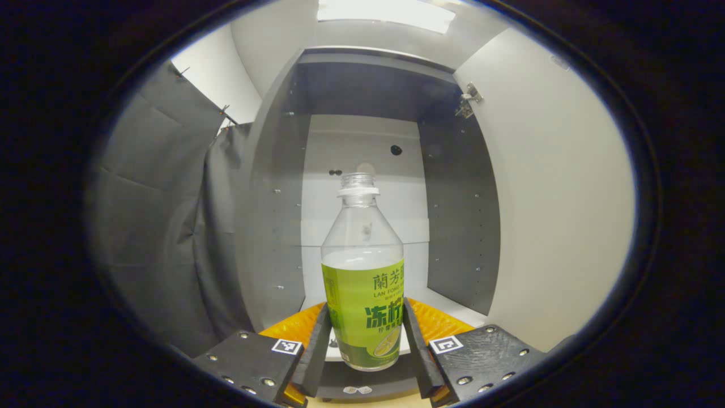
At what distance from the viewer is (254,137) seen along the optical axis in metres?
0.17

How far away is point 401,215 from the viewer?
0.51 metres

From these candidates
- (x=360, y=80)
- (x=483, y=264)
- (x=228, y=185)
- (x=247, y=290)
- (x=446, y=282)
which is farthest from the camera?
(x=228, y=185)

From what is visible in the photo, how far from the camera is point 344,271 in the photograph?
99 millimetres

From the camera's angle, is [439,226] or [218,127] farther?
[218,127]

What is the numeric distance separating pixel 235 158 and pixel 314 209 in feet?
2.59

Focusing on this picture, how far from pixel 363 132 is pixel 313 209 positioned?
31.4 centimetres

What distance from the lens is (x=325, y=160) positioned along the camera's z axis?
495 mm

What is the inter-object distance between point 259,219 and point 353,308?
0.16 metres

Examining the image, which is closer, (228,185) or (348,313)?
(348,313)

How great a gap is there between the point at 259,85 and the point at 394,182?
2634 mm

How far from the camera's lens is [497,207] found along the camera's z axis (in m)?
0.25

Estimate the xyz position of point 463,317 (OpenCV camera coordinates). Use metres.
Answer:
(0.207, 0.259, 0.258)

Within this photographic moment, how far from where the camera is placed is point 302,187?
1.552 feet

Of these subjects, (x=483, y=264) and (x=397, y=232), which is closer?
(x=483, y=264)

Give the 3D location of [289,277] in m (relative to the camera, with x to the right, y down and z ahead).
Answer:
(-0.140, 0.159, 0.303)

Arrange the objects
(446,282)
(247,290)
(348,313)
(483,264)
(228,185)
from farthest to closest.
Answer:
(228,185), (446,282), (483,264), (247,290), (348,313)

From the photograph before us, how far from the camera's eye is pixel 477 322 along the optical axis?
0.22 m

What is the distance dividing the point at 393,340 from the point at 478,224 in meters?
0.30

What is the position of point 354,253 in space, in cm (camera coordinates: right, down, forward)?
(-0.5, 3.2, 10.5)

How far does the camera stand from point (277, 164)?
250 mm

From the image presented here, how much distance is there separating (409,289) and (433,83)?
0.64 metres

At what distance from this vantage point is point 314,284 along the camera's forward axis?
0.44 m
